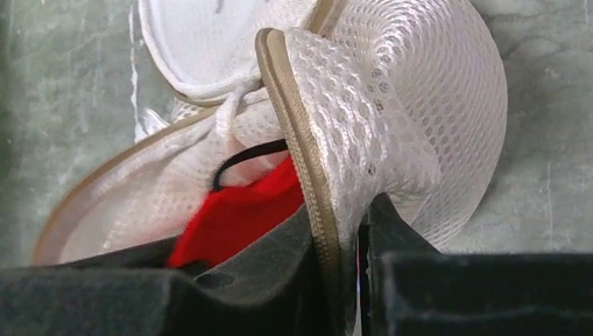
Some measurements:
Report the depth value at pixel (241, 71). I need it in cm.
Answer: 22.2
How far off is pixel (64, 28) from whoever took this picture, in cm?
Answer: 38.0
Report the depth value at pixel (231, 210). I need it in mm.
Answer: 169
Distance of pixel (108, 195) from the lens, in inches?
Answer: 8.9
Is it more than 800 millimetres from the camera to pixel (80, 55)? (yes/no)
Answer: No.
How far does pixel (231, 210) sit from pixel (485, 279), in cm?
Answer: 14.1
